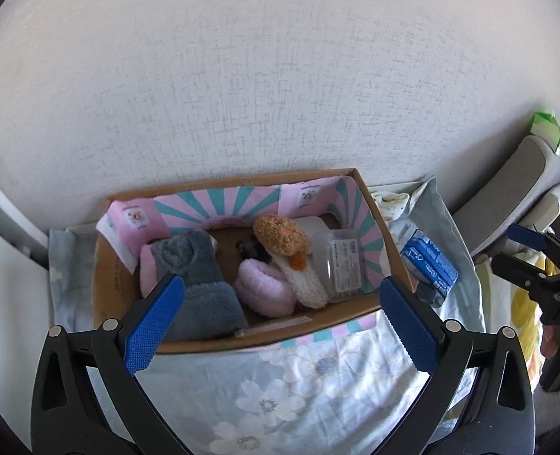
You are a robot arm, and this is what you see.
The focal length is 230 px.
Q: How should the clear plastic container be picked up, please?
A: Gently by its sides, without squeezing hard.
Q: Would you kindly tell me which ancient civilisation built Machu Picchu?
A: Machu Picchu was built by the Inca civilisation in the fifteenth century.
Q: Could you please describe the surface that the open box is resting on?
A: A surface covered with a pale blue, flower-patterned cloth.
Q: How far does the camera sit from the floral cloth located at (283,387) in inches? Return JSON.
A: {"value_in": 9.8}
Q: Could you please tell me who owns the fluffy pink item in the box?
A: Sorry, the photo can't show its owner.
